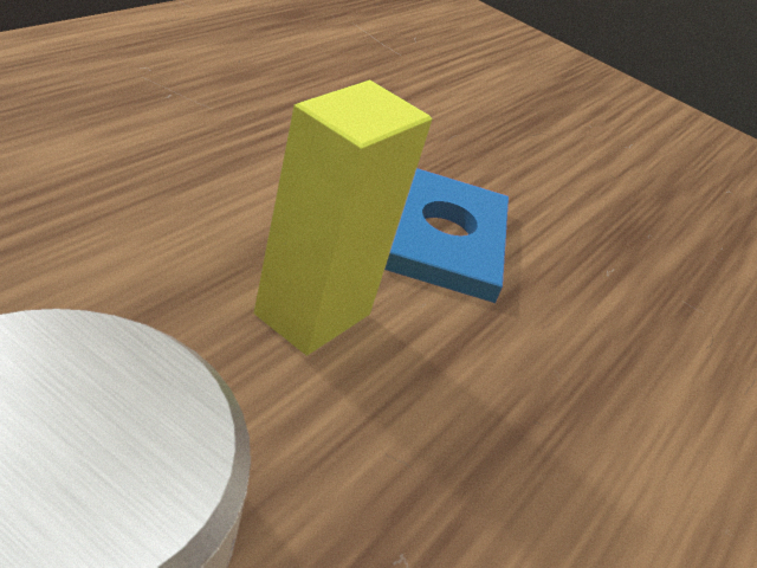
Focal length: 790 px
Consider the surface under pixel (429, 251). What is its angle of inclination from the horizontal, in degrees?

0°.

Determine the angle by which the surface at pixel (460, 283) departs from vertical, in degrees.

0°.

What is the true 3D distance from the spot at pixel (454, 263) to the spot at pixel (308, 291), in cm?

7.6 centimetres.

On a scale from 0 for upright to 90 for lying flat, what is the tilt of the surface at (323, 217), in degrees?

0°.

